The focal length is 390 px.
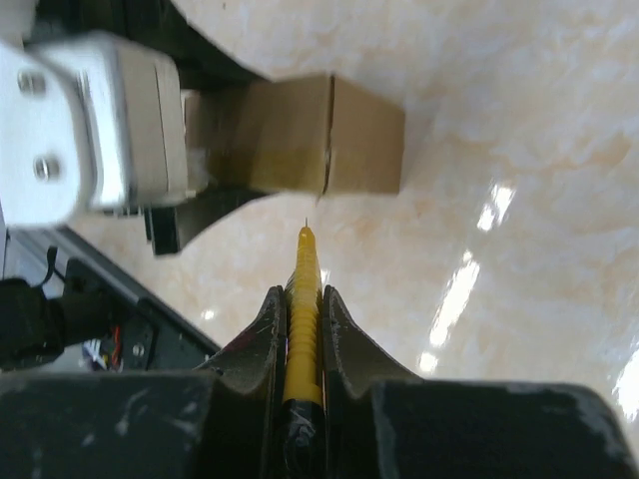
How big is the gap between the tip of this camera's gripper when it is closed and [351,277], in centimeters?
16.7

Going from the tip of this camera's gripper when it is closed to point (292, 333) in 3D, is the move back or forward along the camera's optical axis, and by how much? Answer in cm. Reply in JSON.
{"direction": "back", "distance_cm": 4.1}

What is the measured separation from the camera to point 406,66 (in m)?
0.275

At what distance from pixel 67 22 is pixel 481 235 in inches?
9.50

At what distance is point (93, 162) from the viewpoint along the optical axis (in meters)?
0.095

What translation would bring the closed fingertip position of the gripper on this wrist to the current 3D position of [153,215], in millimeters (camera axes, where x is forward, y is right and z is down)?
(7, -63, -31)

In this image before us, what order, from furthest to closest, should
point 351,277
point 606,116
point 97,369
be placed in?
point 97,369 → point 351,277 → point 606,116

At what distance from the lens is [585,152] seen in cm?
22.4

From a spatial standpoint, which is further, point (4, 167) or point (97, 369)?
point (97, 369)

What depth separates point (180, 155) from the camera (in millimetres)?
111

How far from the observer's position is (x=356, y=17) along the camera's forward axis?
292 millimetres

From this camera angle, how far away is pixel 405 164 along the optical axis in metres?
0.282

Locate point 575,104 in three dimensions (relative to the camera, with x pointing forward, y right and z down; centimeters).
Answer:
(22.5, 14.9, -8.1)

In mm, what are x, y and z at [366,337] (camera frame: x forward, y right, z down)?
(96, 12, 23)

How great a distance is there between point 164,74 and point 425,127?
8.12 inches

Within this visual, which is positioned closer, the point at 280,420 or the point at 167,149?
the point at 280,420

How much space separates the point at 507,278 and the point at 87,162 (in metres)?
0.243

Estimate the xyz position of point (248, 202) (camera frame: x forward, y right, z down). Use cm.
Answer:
(22.4, -4.1, -2.3)

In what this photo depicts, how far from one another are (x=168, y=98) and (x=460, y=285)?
22.5 cm

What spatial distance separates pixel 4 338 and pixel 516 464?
1.542ft

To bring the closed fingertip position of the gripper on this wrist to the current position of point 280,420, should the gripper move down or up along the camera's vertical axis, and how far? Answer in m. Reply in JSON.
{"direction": "down", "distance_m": 0.018}

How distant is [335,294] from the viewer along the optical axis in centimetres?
13.2

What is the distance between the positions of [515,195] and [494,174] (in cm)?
1.9

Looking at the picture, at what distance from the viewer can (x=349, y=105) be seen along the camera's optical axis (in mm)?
208

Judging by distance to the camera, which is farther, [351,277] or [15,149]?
[351,277]

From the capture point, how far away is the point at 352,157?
219 mm

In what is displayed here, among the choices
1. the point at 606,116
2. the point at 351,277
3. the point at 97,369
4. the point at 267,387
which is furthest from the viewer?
the point at 97,369
